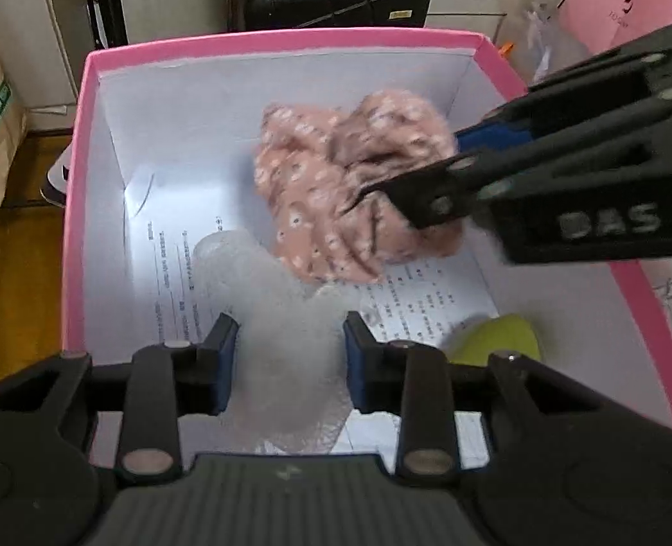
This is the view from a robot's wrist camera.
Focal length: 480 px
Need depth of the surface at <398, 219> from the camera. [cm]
14.7 cm, roughly.
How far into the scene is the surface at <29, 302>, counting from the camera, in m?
0.890 m or so.
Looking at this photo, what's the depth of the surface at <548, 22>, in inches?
Close to 39.8 in.
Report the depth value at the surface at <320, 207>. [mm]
About 165 mm.
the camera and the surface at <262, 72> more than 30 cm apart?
no
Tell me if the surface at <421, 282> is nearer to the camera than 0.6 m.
yes
